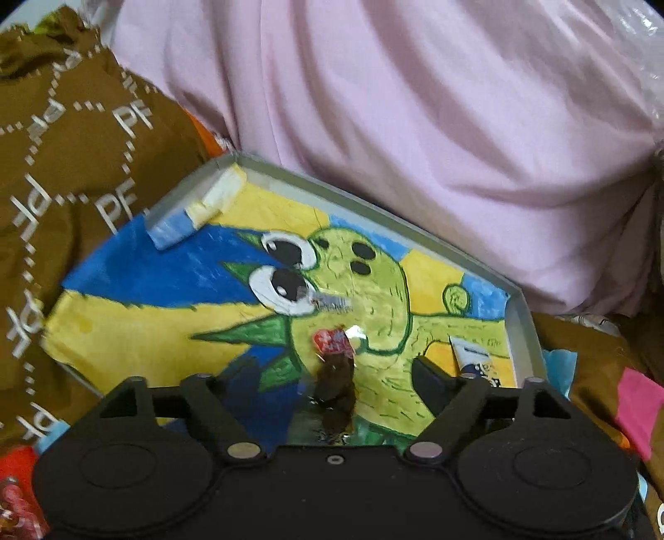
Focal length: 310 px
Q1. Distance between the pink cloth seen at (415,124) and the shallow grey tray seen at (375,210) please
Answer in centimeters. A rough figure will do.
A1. About 10cm

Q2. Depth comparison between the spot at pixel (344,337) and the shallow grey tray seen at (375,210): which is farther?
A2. The shallow grey tray seen at (375,210)

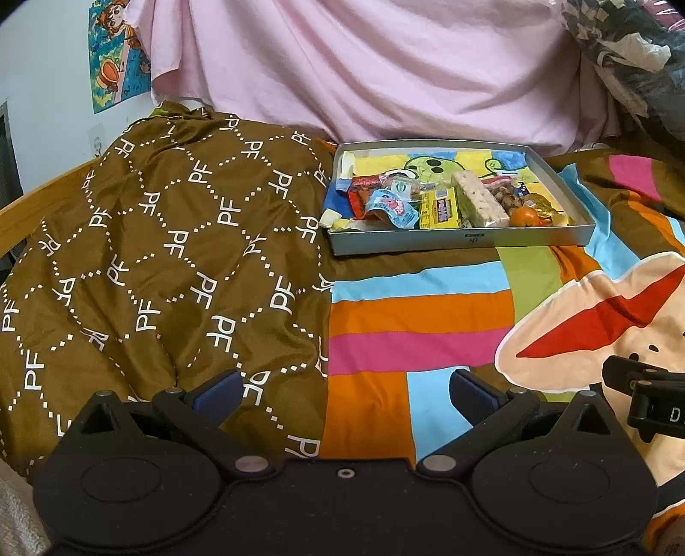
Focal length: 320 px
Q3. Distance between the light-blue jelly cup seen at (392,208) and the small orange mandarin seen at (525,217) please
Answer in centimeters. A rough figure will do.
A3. About 16cm

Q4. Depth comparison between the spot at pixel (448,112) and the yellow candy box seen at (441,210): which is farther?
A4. The spot at pixel (448,112)

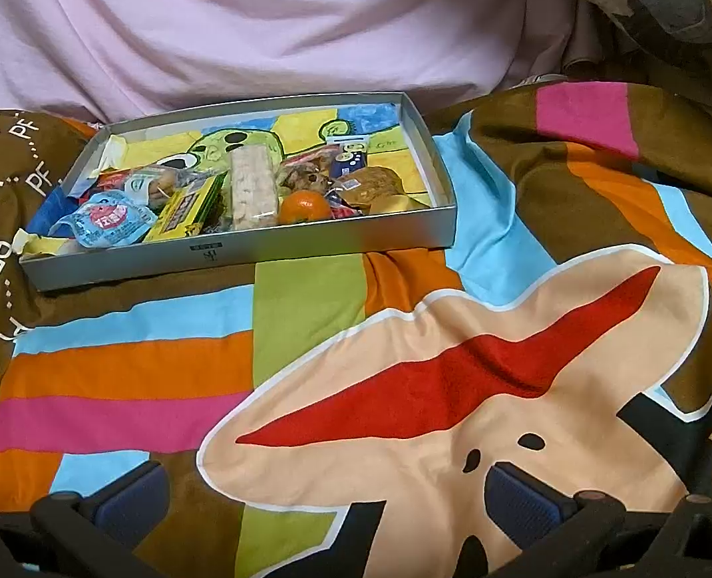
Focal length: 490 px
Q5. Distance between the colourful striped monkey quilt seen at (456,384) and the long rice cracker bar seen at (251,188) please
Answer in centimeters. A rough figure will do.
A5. About 22cm

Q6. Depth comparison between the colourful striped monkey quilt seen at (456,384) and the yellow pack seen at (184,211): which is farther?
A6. The yellow pack

